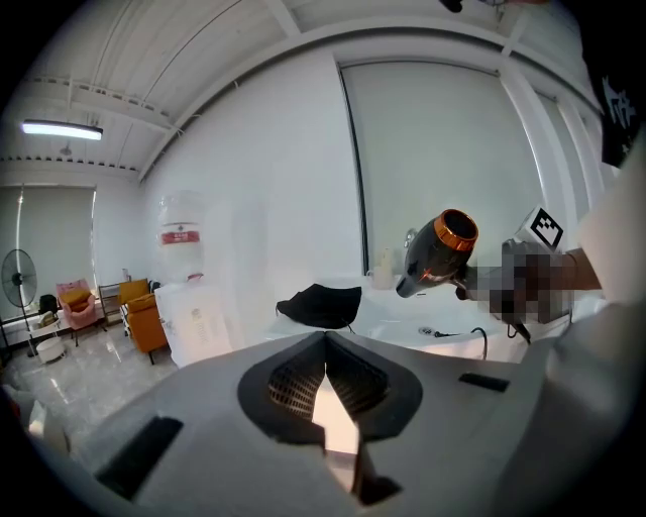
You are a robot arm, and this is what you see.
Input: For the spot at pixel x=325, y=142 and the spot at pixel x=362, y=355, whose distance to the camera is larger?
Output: spot at pixel x=325, y=142
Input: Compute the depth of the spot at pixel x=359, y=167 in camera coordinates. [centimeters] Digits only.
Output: 84.2
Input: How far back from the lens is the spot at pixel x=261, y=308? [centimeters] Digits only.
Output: 92.8
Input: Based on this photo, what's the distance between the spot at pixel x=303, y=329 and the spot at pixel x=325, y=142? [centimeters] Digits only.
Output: 93.1
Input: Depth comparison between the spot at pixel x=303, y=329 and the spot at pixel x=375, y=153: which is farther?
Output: spot at pixel x=375, y=153
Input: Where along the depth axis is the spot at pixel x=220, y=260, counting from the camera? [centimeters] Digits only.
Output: 101.4
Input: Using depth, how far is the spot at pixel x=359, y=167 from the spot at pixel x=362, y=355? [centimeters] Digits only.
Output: 100.2
